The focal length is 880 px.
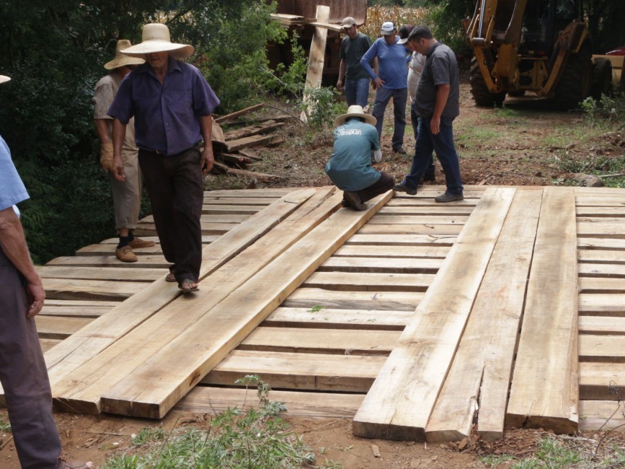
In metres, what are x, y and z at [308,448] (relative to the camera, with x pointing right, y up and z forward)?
(-0.01, -0.79, 3.26)

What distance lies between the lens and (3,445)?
11.6 feet

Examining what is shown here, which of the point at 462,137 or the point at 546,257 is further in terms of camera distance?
the point at 462,137

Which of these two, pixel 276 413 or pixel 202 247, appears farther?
pixel 202 247

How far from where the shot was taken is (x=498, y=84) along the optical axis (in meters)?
14.6

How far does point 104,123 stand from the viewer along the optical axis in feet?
19.6

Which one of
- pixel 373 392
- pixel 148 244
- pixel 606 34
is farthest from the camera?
pixel 606 34

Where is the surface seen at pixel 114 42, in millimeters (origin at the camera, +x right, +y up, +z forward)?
(-1895, 1842, 8548)

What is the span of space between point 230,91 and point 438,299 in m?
9.28

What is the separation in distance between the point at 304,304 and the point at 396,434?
1.75 m

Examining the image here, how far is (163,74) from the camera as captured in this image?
498 cm

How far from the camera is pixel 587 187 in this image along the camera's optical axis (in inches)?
313

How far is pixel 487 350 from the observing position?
390cm

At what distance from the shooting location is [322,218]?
269 inches

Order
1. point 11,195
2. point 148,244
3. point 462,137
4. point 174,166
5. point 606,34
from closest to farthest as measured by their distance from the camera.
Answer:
1. point 11,195
2. point 174,166
3. point 148,244
4. point 462,137
5. point 606,34

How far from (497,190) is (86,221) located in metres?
3.60

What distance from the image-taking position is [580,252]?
5.66 meters

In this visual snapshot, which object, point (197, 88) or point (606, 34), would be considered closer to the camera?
point (197, 88)

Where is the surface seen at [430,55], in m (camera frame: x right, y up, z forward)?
(0.96, 1.46, 7.11)

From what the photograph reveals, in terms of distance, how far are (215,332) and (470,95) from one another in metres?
14.2

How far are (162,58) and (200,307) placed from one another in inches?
54.9

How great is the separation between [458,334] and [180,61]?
2.29 metres

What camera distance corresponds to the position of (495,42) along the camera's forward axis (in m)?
14.2
